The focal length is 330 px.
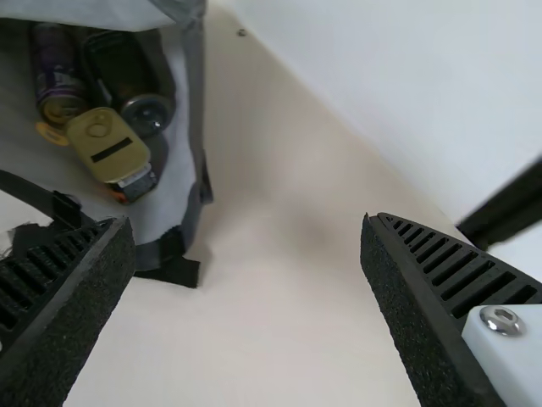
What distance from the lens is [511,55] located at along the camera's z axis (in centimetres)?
23.8

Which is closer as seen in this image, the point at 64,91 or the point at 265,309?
the point at 265,309

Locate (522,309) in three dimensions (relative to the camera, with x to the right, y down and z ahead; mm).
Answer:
(48, 20, 62)

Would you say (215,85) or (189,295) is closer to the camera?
(189,295)

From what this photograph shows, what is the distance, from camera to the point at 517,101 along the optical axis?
0.819ft

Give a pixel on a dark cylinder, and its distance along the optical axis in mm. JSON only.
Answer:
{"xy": [118, 64], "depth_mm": 366}

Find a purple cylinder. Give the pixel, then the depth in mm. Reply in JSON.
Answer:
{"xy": [57, 73], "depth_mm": 369}

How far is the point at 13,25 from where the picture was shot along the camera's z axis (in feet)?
1.356

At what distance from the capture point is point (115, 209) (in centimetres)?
34.4

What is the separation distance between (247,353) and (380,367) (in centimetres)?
11.8

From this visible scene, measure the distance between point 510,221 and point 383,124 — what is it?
16.1 cm

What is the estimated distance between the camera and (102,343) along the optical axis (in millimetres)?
290

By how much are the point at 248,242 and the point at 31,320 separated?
10.89 inches

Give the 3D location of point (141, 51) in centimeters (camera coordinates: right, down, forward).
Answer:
(-15.1, -17.5, 38.1)

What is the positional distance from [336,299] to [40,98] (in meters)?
0.378

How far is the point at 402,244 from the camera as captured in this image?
9.5 centimetres

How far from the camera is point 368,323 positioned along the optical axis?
1.012ft

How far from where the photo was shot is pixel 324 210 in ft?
1.193
